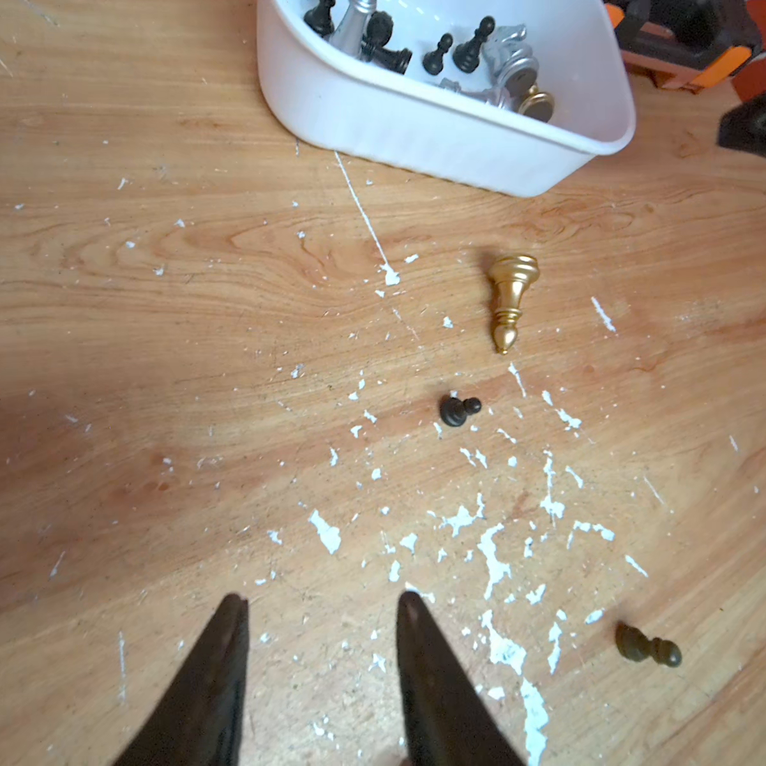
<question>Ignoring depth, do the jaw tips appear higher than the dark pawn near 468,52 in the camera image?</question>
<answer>No</answer>
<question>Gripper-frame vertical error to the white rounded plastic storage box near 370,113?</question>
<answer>Up 9.9 cm</answer>
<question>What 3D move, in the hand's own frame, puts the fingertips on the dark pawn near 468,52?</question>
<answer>Right 11.0 cm, up 14.2 cm, forward 32.2 cm</answer>
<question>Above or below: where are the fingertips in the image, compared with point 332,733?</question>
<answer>Above</answer>
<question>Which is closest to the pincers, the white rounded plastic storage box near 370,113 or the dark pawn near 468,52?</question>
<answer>The white rounded plastic storage box</answer>
